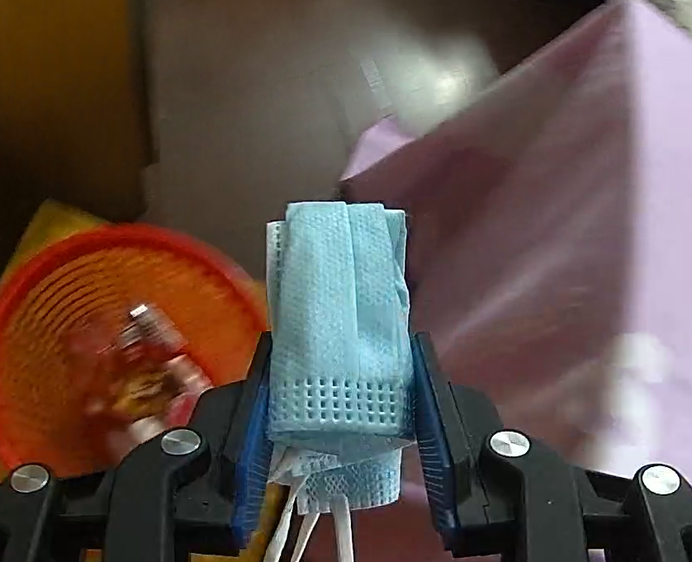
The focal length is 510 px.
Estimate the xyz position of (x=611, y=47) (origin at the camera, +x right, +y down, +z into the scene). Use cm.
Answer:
(25.1, -21.2, 39.2)

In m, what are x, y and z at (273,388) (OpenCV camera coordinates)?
(-0.015, 0.023, 0.106)

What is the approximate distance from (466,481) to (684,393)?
215 millimetres

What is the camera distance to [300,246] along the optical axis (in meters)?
0.118

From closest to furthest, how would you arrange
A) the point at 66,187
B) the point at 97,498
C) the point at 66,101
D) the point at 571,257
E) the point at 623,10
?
the point at 97,498 → the point at 571,257 → the point at 623,10 → the point at 66,101 → the point at 66,187

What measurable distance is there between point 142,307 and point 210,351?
0.226 feet

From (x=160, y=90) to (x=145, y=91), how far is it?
1.175 feet

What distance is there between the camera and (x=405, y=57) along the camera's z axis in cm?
99.8

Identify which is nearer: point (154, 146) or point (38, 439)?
point (38, 439)

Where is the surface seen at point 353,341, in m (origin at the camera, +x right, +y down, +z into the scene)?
(0.001, 0.013, 0.107)

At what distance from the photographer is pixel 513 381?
0.964ft

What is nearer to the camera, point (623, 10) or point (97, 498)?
point (97, 498)

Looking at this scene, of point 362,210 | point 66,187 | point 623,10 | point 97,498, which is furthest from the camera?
point 66,187

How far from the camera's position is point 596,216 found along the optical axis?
1.005 ft

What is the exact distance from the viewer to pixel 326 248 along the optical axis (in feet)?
0.384

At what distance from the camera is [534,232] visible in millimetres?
410

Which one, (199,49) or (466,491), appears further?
(199,49)

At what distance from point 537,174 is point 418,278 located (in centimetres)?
32.5

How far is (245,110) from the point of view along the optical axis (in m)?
0.846

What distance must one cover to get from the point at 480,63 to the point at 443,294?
2.299 feet

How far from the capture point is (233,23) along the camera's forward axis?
3.030 ft

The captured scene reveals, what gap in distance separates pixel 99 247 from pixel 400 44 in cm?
88.3

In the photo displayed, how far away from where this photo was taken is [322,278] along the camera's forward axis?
113 millimetres
